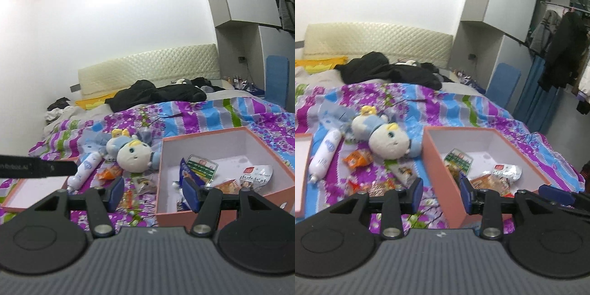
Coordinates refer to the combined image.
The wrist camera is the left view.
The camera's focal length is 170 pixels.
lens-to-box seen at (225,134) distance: 21.2 inches.
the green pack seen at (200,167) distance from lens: 20.0 inches.
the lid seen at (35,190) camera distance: 23.9 inches.
